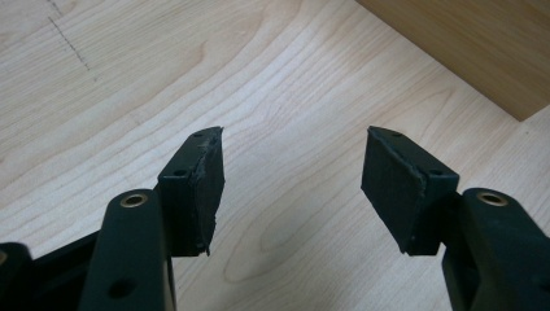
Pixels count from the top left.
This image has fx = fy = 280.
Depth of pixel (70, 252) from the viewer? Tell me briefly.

About 2.6 in.

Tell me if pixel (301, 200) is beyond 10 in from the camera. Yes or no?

No.

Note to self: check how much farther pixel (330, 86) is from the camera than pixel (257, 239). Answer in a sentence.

Pixel (330, 86) is farther by 1.5 in.

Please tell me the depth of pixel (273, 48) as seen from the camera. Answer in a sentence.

The camera is 7.4 in from pixel (273, 48).

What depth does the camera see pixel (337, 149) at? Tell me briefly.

Around 6.3 in.

